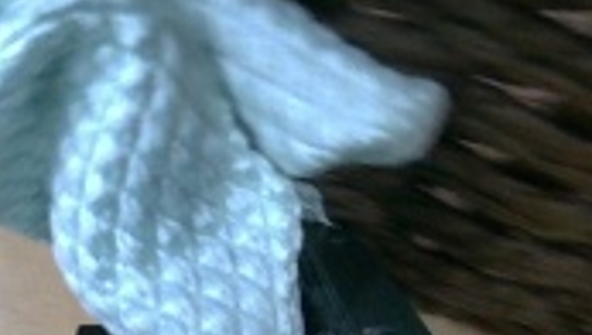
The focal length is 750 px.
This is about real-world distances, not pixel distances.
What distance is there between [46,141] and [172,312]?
0.02 m

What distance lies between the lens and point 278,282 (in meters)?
0.07

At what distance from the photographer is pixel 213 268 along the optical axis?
74 millimetres

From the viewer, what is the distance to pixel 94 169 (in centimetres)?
6.9

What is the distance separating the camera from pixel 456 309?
0.11 metres

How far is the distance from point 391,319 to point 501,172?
2.5cm

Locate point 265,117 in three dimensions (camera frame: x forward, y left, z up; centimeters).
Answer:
(7.5, 0.3, 0.5)

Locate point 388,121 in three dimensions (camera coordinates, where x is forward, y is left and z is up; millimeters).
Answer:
(71, -8, 4)

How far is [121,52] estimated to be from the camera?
6.8cm

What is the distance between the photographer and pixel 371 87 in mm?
71

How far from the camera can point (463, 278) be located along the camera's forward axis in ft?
0.30

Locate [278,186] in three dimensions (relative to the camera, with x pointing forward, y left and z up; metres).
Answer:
(0.078, 0.002, -0.002)

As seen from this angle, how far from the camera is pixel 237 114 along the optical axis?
0.250 feet

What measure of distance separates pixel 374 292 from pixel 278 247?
1.3 centimetres

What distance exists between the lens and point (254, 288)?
0.243 ft

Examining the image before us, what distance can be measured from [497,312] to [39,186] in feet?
0.23
